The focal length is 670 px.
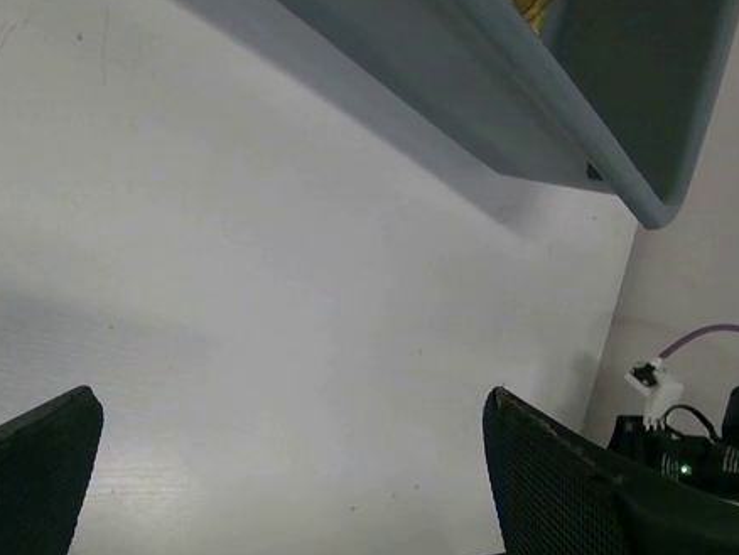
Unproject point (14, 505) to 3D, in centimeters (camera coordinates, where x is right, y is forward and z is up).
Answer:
(-5.7, 9.9, -3.6)

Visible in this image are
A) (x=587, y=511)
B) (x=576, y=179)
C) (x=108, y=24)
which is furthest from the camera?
(x=576, y=179)

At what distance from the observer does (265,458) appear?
1.399ft

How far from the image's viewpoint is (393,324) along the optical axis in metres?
0.513

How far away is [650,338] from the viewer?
0.872m

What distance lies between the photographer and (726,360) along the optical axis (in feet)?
2.673

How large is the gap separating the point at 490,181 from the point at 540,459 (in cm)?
49.9

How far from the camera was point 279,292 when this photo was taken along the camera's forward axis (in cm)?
41.4

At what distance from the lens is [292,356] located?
432 millimetres

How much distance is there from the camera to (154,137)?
0.329 m

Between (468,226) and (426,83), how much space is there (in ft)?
0.599

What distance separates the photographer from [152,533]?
363 mm

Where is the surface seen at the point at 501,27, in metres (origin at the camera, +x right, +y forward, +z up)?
(0.056, 0.296, 0.106)

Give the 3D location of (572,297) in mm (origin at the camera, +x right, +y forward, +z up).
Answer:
(230, 774, -24)

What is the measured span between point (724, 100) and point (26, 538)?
0.971 m

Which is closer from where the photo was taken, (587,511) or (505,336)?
(587,511)

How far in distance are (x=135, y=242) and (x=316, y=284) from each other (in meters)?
0.139

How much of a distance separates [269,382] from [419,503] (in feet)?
0.801

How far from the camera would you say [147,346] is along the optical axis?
343 mm

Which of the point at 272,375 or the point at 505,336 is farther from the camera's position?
the point at 505,336

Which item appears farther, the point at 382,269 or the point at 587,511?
the point at 382,269

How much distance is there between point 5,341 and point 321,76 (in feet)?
0.785

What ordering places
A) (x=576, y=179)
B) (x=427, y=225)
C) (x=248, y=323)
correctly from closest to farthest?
(x=248, y=323) < (x=576, y=179) < (x=427, y=225)
